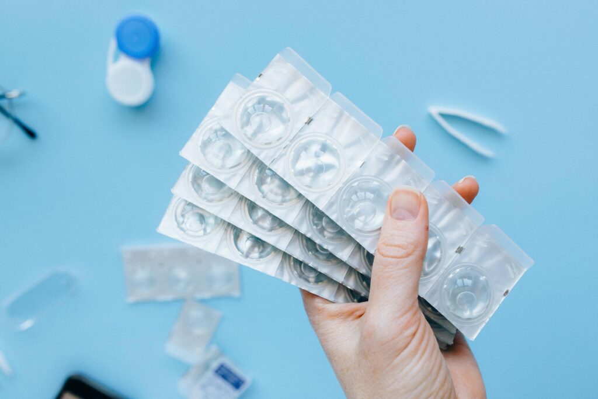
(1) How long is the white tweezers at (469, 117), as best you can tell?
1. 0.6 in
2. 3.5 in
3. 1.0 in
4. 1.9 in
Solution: 4.
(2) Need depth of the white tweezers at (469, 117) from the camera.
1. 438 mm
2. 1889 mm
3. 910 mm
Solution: 1.
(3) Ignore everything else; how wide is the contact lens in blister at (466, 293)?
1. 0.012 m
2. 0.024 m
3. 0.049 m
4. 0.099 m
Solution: 2.
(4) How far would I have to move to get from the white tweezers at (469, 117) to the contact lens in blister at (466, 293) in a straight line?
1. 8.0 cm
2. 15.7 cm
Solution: 2.
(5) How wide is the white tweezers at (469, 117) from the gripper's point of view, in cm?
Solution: 1.8 cm.
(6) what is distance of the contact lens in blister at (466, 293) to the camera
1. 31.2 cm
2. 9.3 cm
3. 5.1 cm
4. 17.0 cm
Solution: 1.
